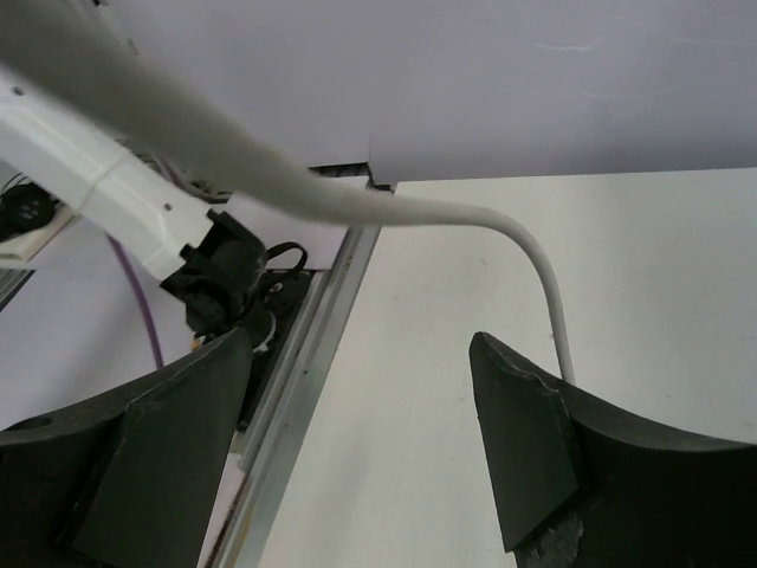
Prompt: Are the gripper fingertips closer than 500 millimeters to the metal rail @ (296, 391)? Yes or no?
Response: Yes.

